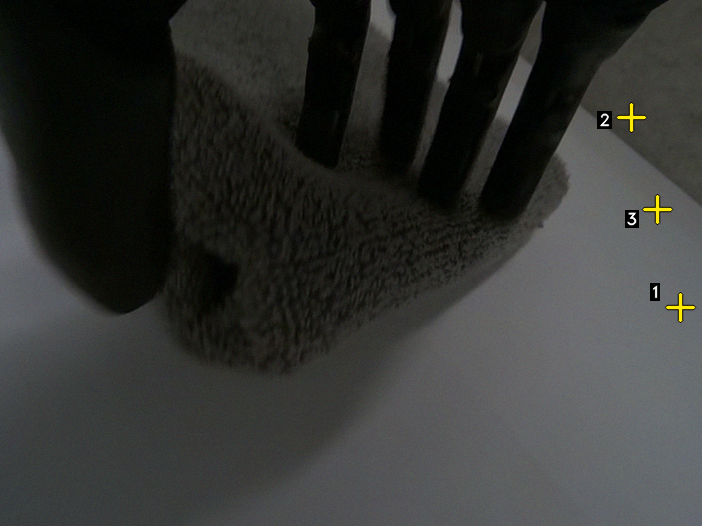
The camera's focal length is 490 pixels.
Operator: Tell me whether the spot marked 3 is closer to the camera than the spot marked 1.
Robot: No.
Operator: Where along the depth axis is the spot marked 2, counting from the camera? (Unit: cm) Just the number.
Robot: 57.8
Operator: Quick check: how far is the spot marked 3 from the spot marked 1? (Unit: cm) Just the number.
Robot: 13.2
